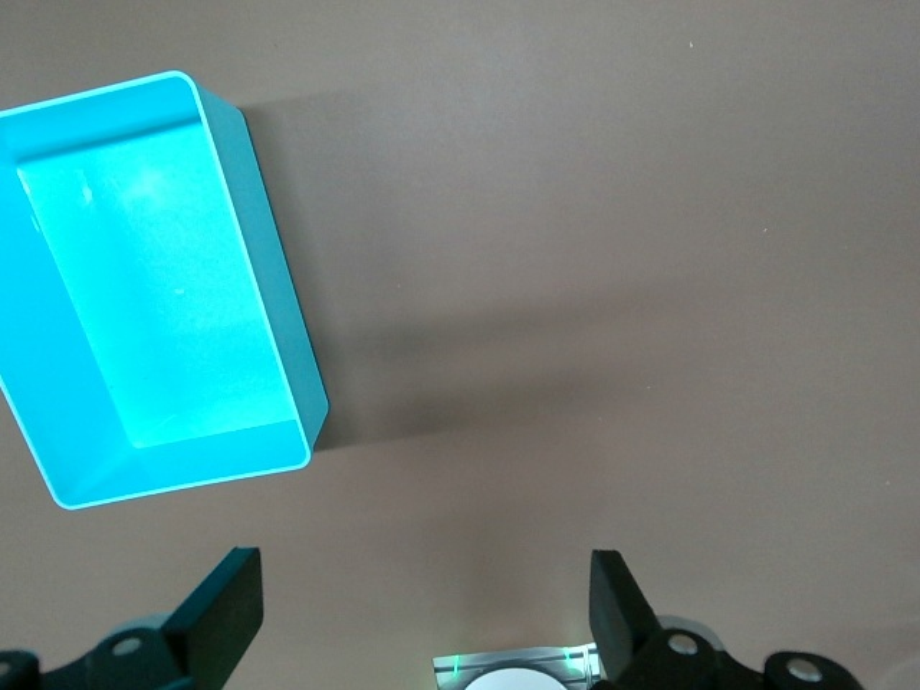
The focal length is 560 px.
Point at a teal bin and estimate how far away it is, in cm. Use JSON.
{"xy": [158, 365], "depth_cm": 56.5}
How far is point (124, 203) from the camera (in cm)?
51.9
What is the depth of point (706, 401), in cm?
56.4
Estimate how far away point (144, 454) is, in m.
0.57
